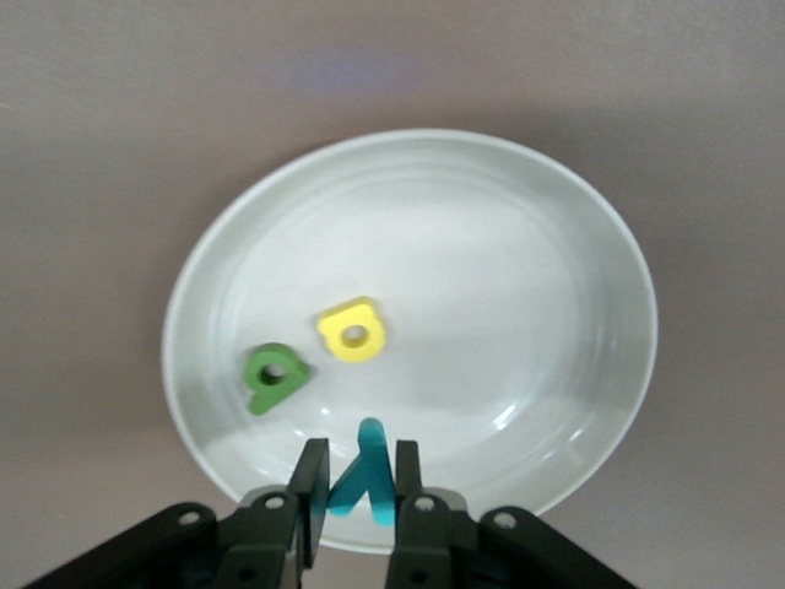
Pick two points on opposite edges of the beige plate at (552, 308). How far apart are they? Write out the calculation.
Real size ≈ 19.0 cm
Edge pixels: (169, 303), (656, 336)
Apparent size = √((656 - 169)² + (336 - 303)²) = 488 px
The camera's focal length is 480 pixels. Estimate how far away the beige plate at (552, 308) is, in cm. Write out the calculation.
Depth = focal length · real size / apparent size = 480 · 19.0 / 488 = 18.7 cm
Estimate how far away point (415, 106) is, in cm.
17.5
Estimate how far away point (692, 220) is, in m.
0.202
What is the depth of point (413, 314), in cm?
20.4
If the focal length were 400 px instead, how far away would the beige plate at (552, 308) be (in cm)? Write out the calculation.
Depth = focal length · real size / apparent size = 400 · 19.0 / 488 = 15.6 cm
